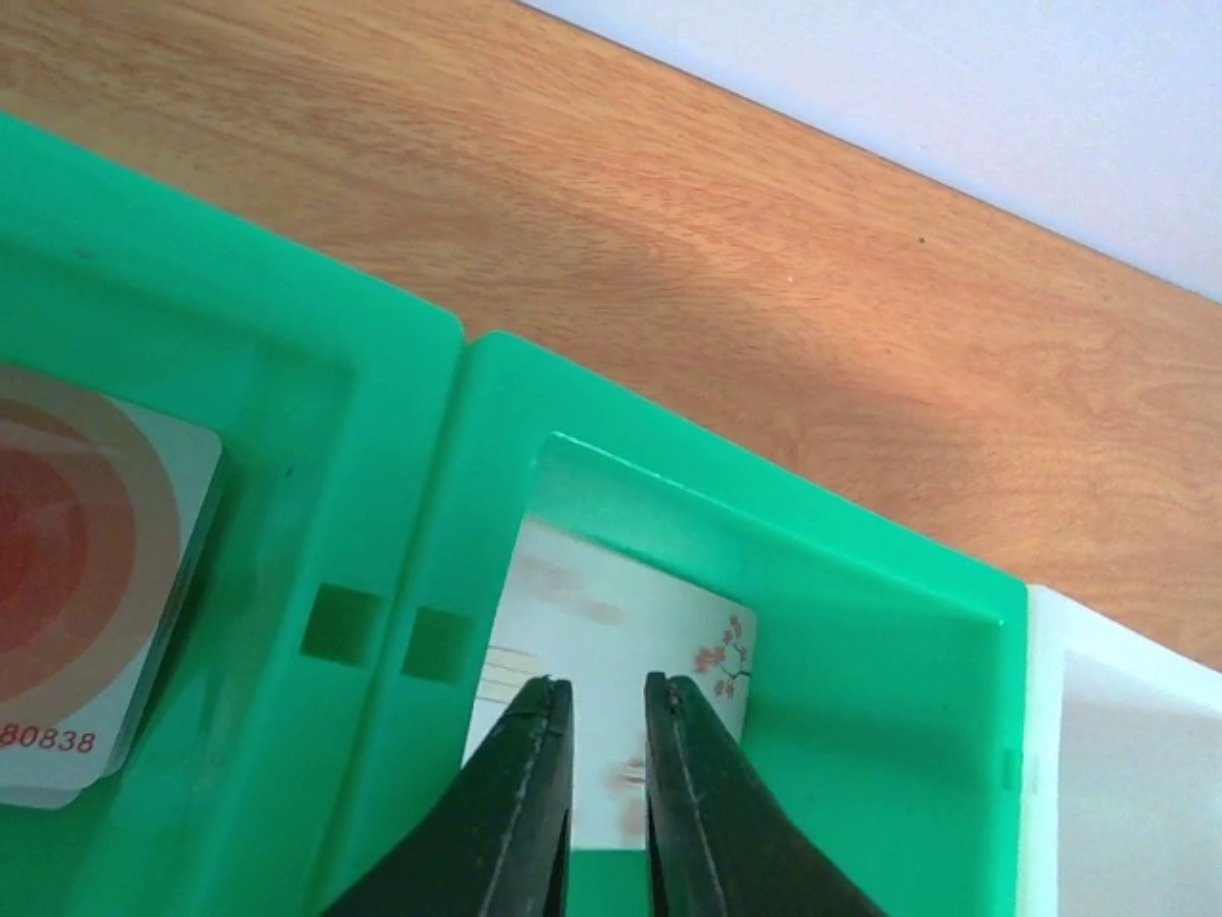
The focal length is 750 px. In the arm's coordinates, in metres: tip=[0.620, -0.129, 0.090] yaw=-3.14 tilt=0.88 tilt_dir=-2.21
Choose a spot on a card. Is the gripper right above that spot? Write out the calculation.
Card: at (107, 482)
Spot straight below the gripper: (407, 675)
Offset right in the picture ≈ -0.057 m
Offset up in the picture ≈ 0.031 m
Picture right, in the arm's axes = (cos(yaw), sin(yaw)) = (cos(-3.14), sin(-3.14)) = (-1.000, -0.002)
Picture up, in the arm's axes = (-sin(yaw), cos(yaw)) = (0.002, -1.000)
Move = offset right × picture right + offset up × picture up = -0.057 × (-1.000, -0.002) + 0.031 × (0.002, -1.000) = (0.057, -0.031) m
New position = tip + move = (0.620, -0.129) + (0.057, -0.031) = (0.677, -0.160) m
Distance to move = √(0.057² + (-0.031)²) = 0.065 m
Lined up (within 0.02 m)? 0.065 ≥ 0.02, so no
